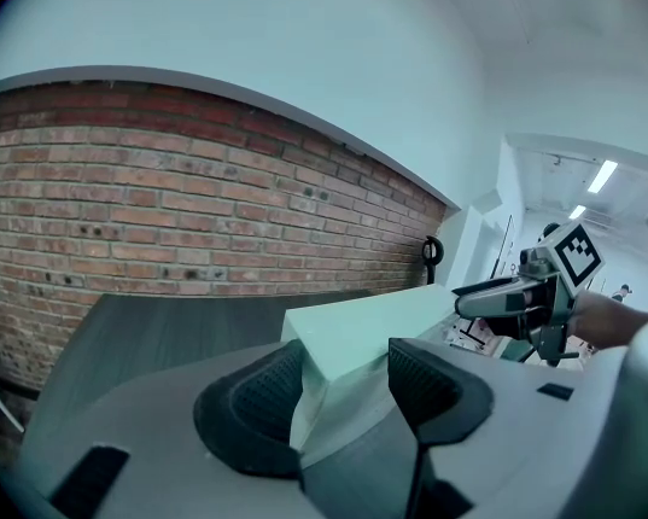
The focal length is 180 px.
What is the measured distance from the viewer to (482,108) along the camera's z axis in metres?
0.882

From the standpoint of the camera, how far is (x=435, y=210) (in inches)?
45.67

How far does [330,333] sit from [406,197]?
3.486ft

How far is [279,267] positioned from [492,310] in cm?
69.6

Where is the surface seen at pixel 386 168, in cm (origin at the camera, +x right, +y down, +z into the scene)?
(31.4, -46.8, 82.8)

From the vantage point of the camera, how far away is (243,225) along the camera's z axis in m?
0.618

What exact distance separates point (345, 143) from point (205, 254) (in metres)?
0.665

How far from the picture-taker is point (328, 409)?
0.100 m

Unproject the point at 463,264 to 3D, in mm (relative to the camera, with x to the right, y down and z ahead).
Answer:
(1203, 60, 1306)

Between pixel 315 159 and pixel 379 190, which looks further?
pixel 379 190

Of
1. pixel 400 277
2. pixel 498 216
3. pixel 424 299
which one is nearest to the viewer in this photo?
pixel 424 299

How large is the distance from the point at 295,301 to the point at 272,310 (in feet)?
0.400

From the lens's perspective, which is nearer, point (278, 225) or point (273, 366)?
point (273, 366)

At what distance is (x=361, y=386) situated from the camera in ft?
0.337

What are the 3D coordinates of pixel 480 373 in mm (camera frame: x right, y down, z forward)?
(55, 42, 46)

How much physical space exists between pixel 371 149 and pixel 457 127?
78.4 centimetres

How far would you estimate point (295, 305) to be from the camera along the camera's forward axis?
0.727 m

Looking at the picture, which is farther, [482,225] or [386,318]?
[482,225]

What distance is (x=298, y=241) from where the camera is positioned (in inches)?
29.29

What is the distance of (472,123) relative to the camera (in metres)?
0.865

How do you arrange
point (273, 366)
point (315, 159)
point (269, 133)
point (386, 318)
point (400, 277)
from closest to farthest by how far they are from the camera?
point (273, 366) → point (386, 318) → point (269, 133) → point (315, 159) → point (400, 277)

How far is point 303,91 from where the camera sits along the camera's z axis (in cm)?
42.3

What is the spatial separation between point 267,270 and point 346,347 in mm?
664
